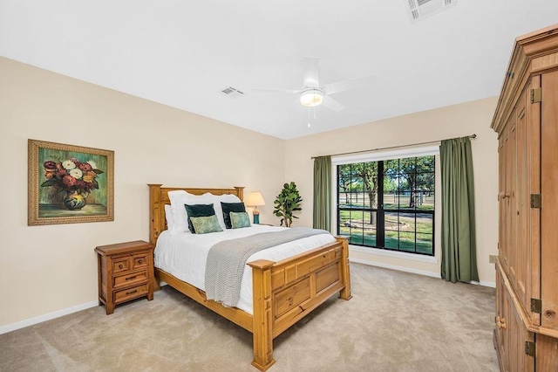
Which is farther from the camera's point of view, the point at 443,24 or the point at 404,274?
the point at 404,274

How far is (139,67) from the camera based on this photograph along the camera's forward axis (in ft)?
8.73

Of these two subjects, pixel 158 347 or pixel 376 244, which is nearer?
pixel 158 347

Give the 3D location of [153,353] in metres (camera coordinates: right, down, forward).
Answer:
(-1.07, 1.43, 2.08)

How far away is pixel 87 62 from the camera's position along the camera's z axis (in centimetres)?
255

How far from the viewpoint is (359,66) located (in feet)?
8.58

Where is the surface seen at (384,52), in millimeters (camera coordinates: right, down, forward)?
(1037, -1312, 2398)

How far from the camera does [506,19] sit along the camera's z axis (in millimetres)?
1955

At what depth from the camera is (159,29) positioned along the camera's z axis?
2051 millimetres

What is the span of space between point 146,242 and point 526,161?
3717mm

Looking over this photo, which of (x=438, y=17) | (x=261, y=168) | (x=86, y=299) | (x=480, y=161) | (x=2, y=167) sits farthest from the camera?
(x=261, y=168)

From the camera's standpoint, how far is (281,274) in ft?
7.04

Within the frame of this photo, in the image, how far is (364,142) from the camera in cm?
467

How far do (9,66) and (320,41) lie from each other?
3.13m

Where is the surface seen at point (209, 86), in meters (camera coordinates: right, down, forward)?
(-0.89, -1.27, 3.13)

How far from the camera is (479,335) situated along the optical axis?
7.50 ft

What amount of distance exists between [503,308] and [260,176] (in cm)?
427

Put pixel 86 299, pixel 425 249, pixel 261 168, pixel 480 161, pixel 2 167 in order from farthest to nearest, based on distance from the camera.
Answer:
pixel 261 168
pixel 425 249
pixel 480 161
pixel 86 299
pixel 2 167

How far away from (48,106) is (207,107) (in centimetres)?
187

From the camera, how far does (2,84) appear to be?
2428mm

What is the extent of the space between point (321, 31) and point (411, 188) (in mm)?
3303

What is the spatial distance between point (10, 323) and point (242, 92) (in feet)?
11.6

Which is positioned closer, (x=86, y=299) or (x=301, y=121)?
(x=86, y=299)
